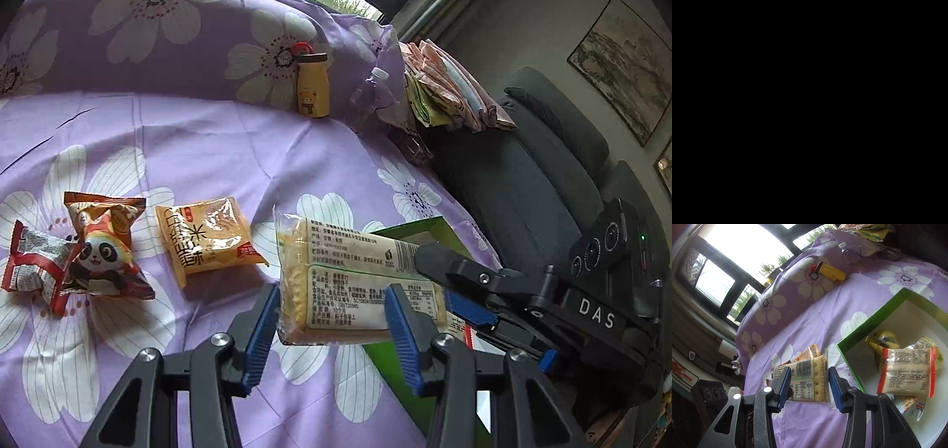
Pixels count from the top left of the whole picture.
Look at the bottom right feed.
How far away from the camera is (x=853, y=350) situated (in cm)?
20.4

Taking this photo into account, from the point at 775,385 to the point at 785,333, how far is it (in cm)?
42.2

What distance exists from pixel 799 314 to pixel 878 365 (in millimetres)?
424

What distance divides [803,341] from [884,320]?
271mm

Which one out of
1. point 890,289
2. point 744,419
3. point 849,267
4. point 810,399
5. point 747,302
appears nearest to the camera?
point 744,419

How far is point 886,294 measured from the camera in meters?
0.233

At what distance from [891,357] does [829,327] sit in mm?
211

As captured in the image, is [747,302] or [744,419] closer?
[744,419]

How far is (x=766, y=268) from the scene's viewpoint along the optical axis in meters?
0.956

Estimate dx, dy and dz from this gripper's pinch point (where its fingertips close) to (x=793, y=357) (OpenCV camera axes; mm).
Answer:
(-58, 16, 241)

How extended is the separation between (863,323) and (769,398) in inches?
6.98

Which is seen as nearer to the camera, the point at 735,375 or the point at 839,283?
the point at 839,283

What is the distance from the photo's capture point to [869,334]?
18.6 cm

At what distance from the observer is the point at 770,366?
426mm

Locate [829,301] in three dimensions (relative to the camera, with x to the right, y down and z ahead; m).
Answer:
(0.080, -0.157, 0.389)

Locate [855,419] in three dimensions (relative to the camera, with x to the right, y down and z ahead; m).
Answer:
(0.029, 0.049, 0.049)

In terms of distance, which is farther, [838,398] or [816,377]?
[816,377]

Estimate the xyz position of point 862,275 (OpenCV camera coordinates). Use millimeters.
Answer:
(217, -270, 329)

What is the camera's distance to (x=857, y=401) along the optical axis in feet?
0.208

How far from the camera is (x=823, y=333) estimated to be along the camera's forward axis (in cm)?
32.8

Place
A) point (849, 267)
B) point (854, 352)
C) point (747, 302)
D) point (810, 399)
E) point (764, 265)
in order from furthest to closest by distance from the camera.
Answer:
point (747, 302), point (764, 265), point (849, 267), point (854, 352), point (810, 399)

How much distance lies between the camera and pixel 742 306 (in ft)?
3.796

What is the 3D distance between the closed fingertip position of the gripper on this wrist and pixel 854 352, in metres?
0.124

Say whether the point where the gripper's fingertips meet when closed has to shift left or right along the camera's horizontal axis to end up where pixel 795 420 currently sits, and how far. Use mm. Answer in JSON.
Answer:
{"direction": "left", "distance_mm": 36}

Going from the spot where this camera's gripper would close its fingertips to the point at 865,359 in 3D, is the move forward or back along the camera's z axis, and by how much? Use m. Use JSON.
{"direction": "forward", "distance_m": 0.071}

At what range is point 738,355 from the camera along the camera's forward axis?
2.177 ft

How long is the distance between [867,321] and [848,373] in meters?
0.116
